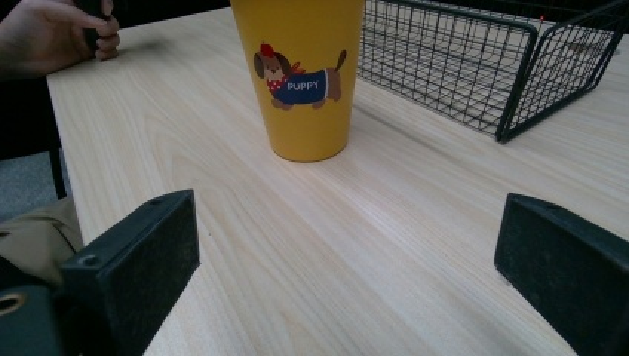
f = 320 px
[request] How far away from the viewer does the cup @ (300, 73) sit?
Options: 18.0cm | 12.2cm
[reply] 18.0cm
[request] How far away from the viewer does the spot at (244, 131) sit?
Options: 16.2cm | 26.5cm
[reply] 26.5cm
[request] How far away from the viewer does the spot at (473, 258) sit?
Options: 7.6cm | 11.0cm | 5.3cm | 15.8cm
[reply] 15.8cm
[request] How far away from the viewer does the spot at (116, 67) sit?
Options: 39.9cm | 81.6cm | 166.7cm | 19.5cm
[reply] 39.9cm
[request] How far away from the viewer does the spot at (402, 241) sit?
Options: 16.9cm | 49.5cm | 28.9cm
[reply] 16.9cm
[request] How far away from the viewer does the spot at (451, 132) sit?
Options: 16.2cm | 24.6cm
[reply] 24.6cm
